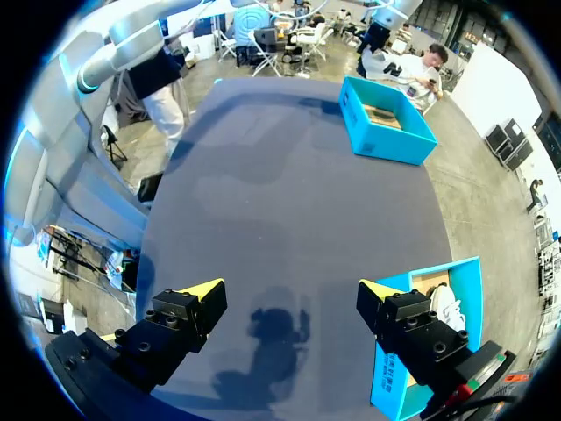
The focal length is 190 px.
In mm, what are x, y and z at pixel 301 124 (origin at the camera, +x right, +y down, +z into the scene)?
(31, -334, 623)

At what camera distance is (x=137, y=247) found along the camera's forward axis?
70.7 centimetres

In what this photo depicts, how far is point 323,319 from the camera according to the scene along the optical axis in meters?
0.371

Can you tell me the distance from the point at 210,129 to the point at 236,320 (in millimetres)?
637

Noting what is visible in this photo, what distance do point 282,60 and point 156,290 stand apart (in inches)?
150.69

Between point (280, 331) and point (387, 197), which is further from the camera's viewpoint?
point (387, 197)

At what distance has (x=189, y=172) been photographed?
0.509 m

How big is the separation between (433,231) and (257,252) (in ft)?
1.818

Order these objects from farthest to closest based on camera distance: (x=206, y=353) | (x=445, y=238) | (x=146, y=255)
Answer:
(x=445, y=238), (x=146, y=255), (x=206, y=353)

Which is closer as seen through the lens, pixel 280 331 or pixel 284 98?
pixel 280 331

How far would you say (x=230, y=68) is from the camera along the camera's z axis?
96.73 inches

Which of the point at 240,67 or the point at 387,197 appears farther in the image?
the point at 240,67

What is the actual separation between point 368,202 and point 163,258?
59.5 cm

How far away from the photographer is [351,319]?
37.2cm

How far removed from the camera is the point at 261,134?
0.588 m

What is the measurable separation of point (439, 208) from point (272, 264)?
0.615 m

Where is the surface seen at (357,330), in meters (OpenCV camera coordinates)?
(0.154, 0.274, 0.360)

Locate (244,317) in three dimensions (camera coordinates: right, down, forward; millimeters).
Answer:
(-109, 230, 360)

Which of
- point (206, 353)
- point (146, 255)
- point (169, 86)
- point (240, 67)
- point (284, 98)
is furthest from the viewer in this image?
point (240, 67)

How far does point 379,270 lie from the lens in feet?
1.391

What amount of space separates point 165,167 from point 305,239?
1.691m

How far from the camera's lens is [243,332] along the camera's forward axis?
1.133 ft

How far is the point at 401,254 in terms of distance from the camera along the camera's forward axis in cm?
44.4
